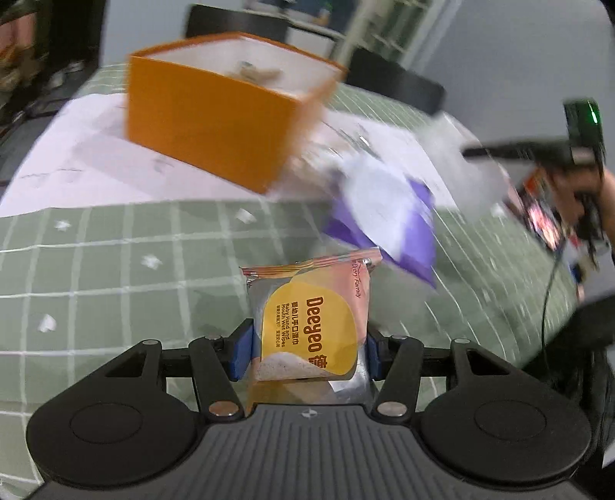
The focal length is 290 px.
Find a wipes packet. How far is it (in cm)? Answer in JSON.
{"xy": [310, 306], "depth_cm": 13.7}
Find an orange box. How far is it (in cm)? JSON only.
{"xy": [235, 129], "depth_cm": 24.9}
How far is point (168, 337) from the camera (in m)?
0.189
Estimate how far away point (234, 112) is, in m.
0.236
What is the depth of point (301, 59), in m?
0.427
